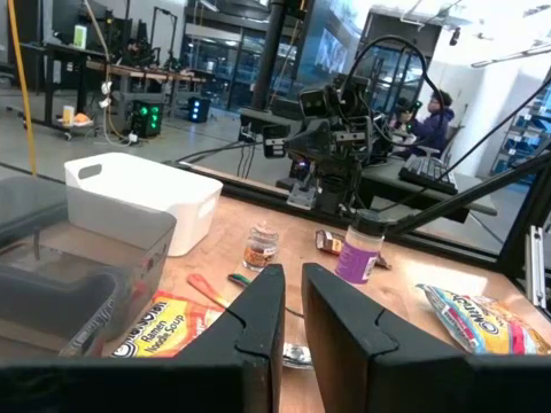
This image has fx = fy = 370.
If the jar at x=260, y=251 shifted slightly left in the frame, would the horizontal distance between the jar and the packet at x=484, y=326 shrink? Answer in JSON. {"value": "no"}
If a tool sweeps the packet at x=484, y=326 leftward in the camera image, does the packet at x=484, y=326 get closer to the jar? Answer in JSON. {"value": "yes"}
